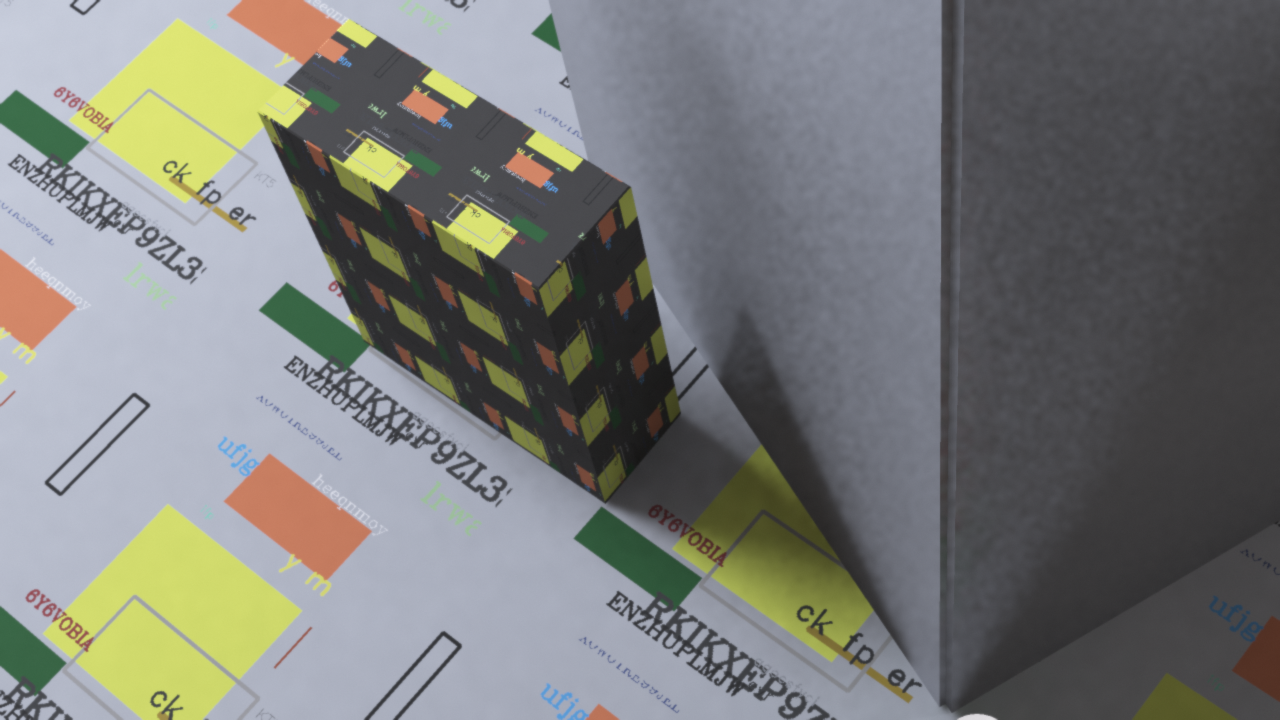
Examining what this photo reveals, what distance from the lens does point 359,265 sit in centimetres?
108.8

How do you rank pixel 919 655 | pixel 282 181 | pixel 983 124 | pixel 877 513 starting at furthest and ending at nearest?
pixel 282 181 → pixel 919 655 → pixel 877 513 → pixel 983 124

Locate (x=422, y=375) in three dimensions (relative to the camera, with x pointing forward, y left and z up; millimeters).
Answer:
(1168, 118, -8)

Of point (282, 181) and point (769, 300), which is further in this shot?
point (282, 181)

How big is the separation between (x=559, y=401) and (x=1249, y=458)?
0.324 meters

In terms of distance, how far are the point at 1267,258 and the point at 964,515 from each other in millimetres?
154

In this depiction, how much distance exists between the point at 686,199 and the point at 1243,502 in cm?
30.3

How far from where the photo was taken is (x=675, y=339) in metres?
1.171

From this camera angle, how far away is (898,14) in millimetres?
614

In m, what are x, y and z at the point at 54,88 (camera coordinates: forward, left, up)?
(1.310, 0.357, 0.165)

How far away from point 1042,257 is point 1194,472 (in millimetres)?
280

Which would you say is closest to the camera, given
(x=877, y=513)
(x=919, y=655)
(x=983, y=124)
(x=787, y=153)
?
(x=983, y=124)

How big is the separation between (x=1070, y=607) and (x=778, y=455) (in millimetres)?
174

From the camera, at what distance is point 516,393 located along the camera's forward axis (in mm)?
1079

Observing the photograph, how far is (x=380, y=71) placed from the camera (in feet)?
3.305

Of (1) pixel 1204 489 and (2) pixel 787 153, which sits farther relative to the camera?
(1) pixel 1204 489

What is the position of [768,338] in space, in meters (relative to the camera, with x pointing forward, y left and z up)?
(0.988, -0.059, 0.010)

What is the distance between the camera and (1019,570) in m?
0.940

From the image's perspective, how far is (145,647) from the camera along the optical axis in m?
1.119

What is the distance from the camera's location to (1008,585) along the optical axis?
948 millimetres

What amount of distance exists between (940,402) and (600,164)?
417 millimetres

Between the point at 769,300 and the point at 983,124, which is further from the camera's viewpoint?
the point at 769,300

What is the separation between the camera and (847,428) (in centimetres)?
93.3
